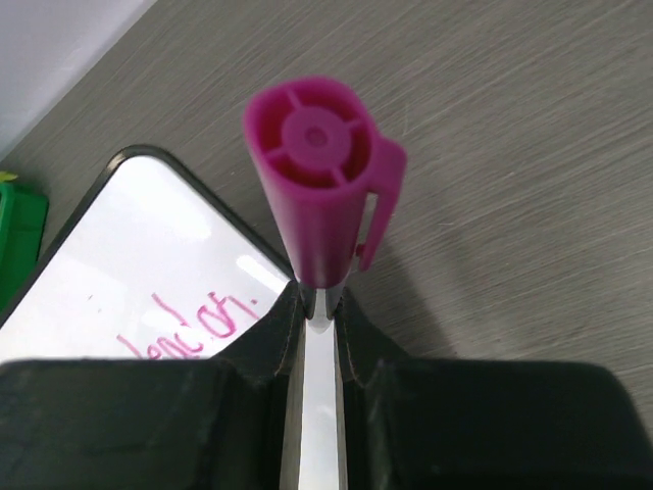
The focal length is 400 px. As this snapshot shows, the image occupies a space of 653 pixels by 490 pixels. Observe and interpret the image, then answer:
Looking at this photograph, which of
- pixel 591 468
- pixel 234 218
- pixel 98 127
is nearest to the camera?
pixel 591 468

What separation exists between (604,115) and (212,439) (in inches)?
12.61

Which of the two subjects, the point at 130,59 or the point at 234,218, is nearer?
the point at 234,218

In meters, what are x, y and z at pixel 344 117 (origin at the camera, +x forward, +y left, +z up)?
(0.062, -0.003, 0.020)

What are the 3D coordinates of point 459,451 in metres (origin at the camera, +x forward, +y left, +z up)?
(0.030, -0.010, -0.016)

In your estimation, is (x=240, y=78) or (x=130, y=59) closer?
(x=240, y=78)

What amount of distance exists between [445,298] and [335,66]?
22.9 cm

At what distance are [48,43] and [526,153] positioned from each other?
619mm

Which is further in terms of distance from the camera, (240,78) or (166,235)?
(240,78)

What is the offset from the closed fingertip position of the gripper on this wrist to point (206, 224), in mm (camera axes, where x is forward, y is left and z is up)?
(70, 64, 29)

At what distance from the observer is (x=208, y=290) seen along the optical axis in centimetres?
23.8

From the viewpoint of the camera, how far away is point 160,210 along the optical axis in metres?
0.22

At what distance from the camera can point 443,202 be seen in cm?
31.6

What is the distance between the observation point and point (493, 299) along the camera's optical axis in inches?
11.64

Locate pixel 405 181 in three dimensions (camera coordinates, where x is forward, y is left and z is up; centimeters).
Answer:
(33.1, -6.4, 5.2)

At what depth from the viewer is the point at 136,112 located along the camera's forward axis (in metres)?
0.50

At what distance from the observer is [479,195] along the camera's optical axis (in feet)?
0.99

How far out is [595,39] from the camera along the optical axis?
0.27 metres

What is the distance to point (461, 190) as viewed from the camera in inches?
12.17

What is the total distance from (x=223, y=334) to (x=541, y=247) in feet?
0.74

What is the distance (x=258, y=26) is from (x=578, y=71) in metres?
0.30

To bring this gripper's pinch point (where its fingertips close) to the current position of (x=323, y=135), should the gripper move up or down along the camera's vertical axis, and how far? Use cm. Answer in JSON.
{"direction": "up", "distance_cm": 3.4}

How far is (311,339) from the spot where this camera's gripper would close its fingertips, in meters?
0.09

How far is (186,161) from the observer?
17.86 inches

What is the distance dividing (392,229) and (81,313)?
235 mm

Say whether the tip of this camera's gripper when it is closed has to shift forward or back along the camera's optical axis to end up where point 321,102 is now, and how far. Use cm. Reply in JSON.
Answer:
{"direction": "back", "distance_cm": 8.8}

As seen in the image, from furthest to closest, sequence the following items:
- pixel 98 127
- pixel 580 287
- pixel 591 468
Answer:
pixel 98 127
pixel 580 287
pixel 591 468
